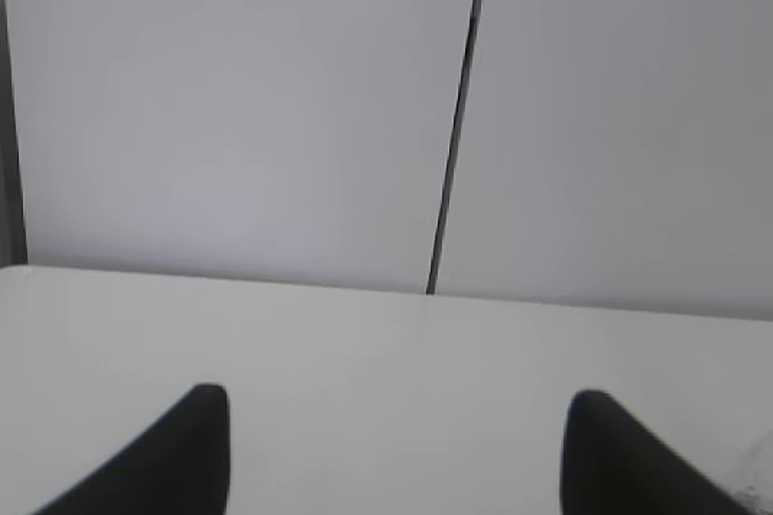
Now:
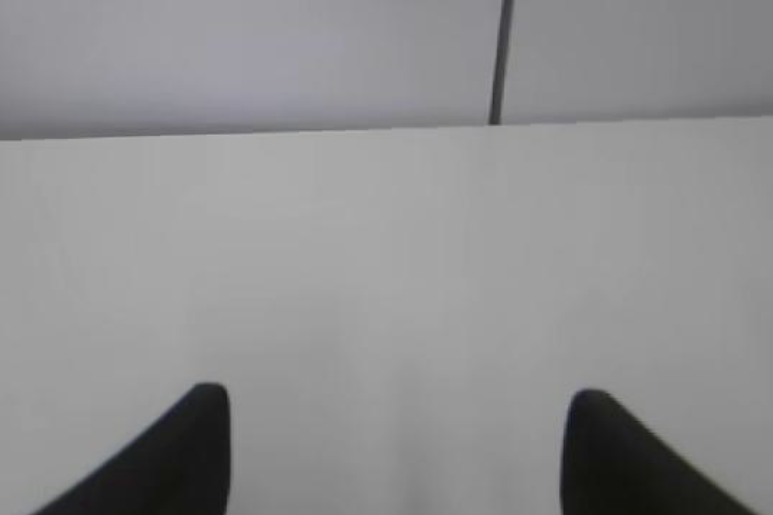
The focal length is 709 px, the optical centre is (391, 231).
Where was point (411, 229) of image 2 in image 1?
[359, 363]
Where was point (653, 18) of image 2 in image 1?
[546, 231]
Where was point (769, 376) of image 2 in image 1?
hidden
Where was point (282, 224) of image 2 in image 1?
[264, 350]
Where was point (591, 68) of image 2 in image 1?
[502, 261]
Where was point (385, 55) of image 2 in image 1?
[353, 236]
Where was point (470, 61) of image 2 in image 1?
[414, 246]
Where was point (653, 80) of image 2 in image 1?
[547, 275]
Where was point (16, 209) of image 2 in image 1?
[63, 320]
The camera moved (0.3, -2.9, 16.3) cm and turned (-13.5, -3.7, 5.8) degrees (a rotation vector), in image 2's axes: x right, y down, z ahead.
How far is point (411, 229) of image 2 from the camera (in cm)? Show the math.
In image 1: (359, 363)
Lens distortion: small
Without the rotation = (359, 363) rotated by (13.5, 3.7, -5.8) degrees = (410, 195)
Shift in y = 195 - 229 = -34 px
Pixels from centre = 195 - 231 = -36 px
Depth = (focal length * move down - pixels from centre * move ahead) / shift = (709 * (-2.9) - (-36) * 16.3) / (-34) = (-2056.1 - (-586.8)) / (-34) = -1469.3 / (-34) = 43.2 cm
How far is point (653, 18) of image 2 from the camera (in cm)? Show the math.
In image 1: (546, 231)
Lens distortion: small
Without the rotation = (546, 231) rotated by (13.5, 3.7, -5.8) degrees = (591, 40)
Shift in x = 591 - 653 = -62 px
Pixels from centre = 591 - 391 = 200 px
Depth = (focal length * move right - pixels from centre * move ahead) / shift = (709 * 0.3 - 200 * 16.3) / (-62) = (212.7 - 3260) / (-62) = -3047.3 / (-62) = 49.2 cm
